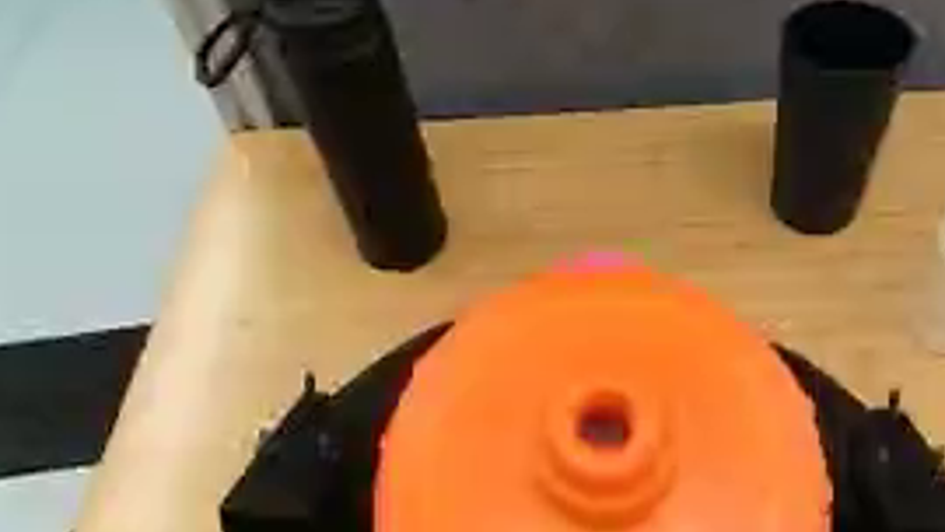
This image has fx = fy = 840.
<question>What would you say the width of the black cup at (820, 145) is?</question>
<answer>3.0 in</answer>
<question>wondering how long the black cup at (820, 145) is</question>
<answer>6.9 in</answer>
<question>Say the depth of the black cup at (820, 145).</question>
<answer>23.6 in</answer>
